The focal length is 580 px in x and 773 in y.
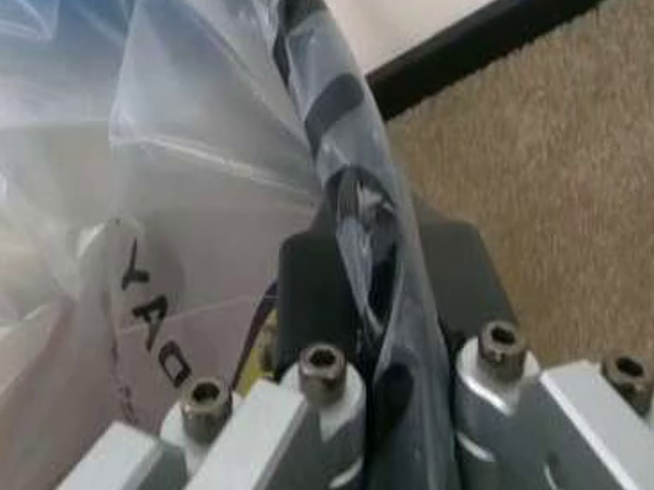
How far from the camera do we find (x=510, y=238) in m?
0.473

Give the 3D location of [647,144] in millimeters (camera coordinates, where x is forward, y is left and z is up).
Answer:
(436, -239, 56)

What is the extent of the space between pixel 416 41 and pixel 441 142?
2.85 inches

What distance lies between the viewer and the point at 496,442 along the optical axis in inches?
3.52

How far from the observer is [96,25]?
150 millimetres

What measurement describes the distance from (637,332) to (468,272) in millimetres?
357

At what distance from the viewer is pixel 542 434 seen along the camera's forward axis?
3.20 inches

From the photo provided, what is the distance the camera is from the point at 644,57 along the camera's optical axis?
1.472ft

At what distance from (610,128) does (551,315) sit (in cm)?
11.9

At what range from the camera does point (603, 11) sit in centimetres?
47.1

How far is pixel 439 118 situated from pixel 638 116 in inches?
6.29

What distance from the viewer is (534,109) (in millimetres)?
486

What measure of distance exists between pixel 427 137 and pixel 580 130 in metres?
0.129

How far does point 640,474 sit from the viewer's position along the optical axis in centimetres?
6.8

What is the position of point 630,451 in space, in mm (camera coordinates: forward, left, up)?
(70, -36, -18)

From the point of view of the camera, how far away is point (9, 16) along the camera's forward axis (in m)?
0.150

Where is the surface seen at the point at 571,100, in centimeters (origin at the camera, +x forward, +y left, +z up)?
(47.1, -19.8, 8.8)

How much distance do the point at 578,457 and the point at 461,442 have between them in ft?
0.069
